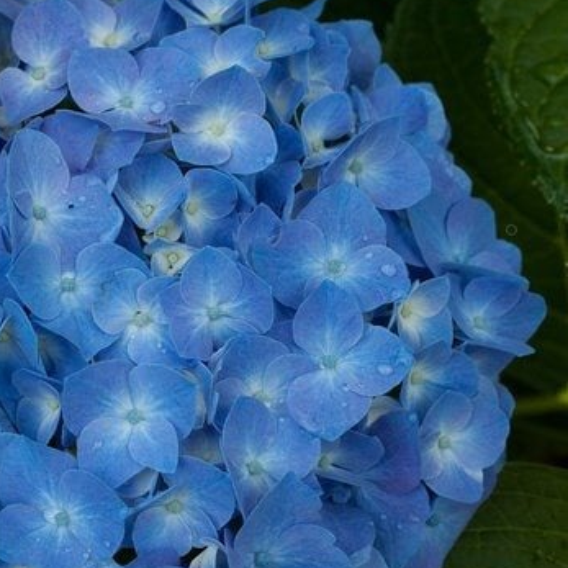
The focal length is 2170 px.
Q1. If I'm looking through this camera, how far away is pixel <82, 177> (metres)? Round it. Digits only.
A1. 0.53

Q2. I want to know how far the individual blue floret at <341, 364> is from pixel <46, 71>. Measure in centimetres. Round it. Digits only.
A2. 11

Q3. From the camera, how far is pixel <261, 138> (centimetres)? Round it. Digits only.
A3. 54

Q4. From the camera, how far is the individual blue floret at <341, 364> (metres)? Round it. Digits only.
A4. 0.52

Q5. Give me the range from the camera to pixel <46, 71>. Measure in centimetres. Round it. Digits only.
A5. 55

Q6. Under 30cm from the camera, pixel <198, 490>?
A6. nope

